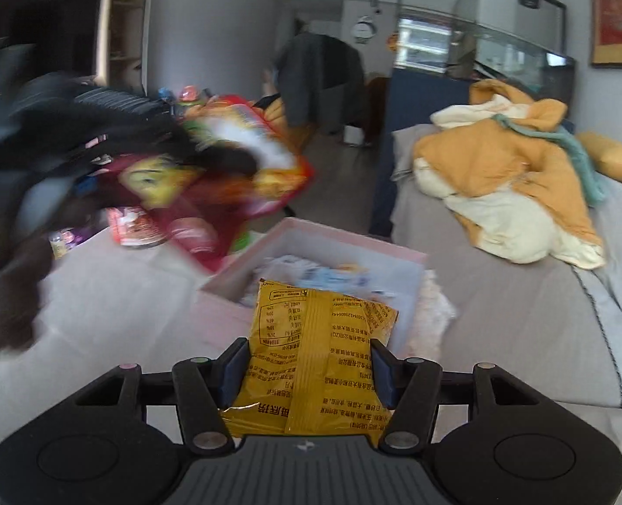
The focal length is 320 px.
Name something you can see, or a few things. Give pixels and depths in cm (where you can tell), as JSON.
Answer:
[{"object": "red label", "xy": [136, 227], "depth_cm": 45.3}, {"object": "yellow snack packet", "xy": [319, 335]}, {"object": "pink box", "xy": [345, 240], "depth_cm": 43.1}]

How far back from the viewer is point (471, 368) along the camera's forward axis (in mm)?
431

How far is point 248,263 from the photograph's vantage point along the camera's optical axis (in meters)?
0.374

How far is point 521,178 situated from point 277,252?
784mm

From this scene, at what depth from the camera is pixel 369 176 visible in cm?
271.7

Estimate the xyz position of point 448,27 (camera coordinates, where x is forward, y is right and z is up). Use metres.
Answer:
(1.249, 0.699, 1.156)

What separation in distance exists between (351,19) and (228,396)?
567.0 cm

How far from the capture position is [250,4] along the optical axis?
345.0cm

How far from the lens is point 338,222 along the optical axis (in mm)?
1881

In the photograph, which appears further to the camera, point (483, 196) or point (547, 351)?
point (483, 196)

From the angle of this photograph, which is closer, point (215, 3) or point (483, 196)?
point (483, 196)

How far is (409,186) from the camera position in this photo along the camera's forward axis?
1.211m

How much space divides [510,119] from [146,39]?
2.674 m

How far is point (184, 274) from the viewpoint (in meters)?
0.426

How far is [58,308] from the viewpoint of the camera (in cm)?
33.1

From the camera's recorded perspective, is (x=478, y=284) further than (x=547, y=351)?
Yes

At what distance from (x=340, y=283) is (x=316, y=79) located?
1275 mm

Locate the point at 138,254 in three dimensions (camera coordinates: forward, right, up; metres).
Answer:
(0.460, -0.271, 0.000)
